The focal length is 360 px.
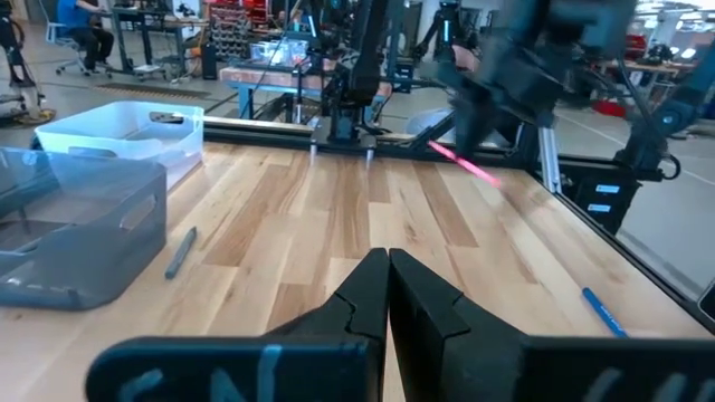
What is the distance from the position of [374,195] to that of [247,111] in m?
1.337

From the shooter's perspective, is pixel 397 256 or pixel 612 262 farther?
pixel 612 262

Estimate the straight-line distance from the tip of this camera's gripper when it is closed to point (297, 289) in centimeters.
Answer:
24.4

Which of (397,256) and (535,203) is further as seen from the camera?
(535,203)

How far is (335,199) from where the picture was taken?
518 millimetres

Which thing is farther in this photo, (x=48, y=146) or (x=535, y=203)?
(x=535, y=203)

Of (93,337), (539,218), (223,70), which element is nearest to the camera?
(93,337)

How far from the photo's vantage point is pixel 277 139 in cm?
69.9

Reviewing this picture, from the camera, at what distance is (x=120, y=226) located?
0.957 ft

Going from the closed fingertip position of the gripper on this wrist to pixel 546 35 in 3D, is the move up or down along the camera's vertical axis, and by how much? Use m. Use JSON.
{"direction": "up", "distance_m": 0.196}

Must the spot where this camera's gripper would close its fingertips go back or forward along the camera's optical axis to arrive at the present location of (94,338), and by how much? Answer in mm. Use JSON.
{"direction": "forward", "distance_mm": 154}

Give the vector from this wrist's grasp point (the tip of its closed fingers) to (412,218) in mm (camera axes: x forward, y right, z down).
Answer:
(376, 61, 0)

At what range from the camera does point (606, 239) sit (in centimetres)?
48.1

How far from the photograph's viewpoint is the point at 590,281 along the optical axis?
39.0 centimetres

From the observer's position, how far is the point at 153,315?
290mm

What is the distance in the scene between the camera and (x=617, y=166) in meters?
0.707

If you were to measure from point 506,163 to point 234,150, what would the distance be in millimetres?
523

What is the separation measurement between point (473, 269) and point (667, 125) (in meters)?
0.552

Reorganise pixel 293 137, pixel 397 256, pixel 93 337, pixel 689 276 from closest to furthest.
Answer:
pixel 397 256
pixel 93 337
pixel 293 137
pixel 689 276

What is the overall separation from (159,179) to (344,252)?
0.652ft

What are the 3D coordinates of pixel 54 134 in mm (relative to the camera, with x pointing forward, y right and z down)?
(424, -362, -82)

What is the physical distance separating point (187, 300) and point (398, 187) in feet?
1.177

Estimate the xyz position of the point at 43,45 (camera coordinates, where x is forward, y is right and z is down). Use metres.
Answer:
(4.339, -3.835, -1.922)

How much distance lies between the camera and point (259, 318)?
299 millimetres

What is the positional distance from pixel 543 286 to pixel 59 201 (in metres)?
0.545

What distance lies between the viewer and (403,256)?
10.0 cm

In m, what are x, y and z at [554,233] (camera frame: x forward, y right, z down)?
(0.483, 0.261, 0.040)
